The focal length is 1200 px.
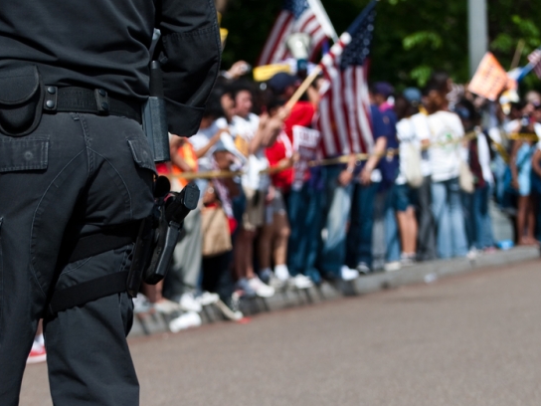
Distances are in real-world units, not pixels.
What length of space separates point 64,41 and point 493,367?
457cm

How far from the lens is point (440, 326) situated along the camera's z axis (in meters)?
9.13

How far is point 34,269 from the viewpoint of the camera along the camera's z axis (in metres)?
3.08

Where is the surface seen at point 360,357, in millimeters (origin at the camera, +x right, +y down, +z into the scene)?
(575, 989, 7655)

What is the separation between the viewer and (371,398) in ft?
20.3

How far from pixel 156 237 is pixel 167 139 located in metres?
0.28

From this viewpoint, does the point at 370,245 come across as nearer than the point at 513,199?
Yes

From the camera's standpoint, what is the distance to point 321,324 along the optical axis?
9.65 meters

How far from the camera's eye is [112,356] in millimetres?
3172

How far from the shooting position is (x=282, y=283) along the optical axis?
11.5 meters

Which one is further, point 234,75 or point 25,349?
point 234,75

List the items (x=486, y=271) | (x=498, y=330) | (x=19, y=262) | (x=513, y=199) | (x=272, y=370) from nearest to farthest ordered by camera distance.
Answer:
(x=19, y=262)
(x=272, y=370)
(x=498, y=330)
(x=486, y=271)
(x=513, y=199)

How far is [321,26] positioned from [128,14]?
9.80 meters

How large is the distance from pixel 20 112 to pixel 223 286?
7.24 m

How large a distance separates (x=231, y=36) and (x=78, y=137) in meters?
24.1

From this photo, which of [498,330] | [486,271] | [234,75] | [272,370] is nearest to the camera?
[272,370]

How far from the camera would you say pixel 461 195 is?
15.6 metres

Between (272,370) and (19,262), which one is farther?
(272,370)

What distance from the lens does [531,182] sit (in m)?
17.4

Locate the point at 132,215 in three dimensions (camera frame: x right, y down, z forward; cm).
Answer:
(-37, 3, 323)

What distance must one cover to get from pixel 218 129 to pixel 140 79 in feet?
22.7

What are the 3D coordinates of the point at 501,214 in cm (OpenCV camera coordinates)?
(338, 17, 1750)

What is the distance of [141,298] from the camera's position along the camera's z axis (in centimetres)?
968
